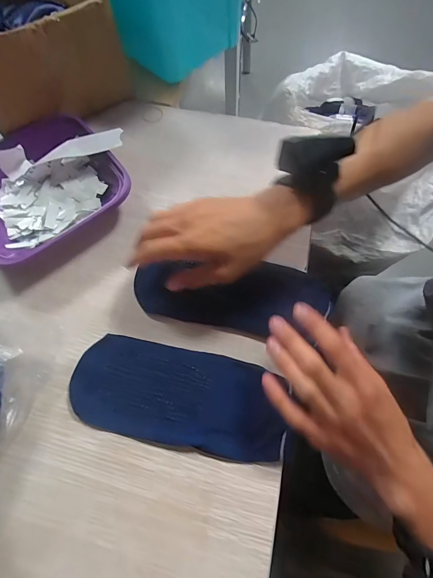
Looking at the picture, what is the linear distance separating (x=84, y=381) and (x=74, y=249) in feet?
0.511

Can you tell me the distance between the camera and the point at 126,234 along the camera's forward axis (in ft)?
1.338

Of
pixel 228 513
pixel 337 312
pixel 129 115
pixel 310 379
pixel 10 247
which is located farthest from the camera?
pixel 337 312

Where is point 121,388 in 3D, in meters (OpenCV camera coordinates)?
(-0.095, 0.094, 0.348)

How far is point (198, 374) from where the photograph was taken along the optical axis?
351mm

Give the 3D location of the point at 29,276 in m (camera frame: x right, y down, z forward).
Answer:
(-0.221, -0.018, 0.394)

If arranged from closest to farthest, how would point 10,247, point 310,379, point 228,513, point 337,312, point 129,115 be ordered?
point 310,379 → point 228,513 → point 10,247 → point 129,115 → point 337,312

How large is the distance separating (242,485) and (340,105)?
0.775 m

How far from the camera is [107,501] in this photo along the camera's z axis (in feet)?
1.059

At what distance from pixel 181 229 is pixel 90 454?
22.5cm

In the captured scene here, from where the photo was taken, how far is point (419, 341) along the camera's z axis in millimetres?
439

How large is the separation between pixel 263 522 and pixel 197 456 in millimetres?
74

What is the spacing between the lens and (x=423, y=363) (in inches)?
16.89

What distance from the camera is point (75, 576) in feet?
1.012

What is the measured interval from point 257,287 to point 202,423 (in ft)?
0.490

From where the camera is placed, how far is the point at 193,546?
0.312 metres

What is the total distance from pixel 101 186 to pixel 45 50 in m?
0.167

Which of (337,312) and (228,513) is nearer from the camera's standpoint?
(228,513)

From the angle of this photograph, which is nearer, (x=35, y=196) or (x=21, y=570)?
(x=21, y=570)

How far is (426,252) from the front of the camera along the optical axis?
60.8 cm

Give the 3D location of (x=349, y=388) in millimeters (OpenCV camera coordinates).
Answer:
(110, 78, 291)

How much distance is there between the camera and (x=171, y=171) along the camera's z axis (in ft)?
1.464

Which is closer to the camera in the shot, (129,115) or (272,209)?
(272,209)
